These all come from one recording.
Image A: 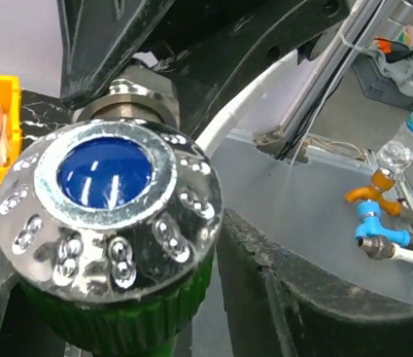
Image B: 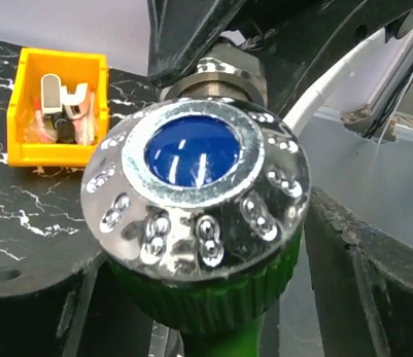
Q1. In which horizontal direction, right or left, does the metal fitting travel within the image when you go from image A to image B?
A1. Right.

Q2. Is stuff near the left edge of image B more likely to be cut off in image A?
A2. Yes.

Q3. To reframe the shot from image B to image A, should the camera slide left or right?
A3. Right.

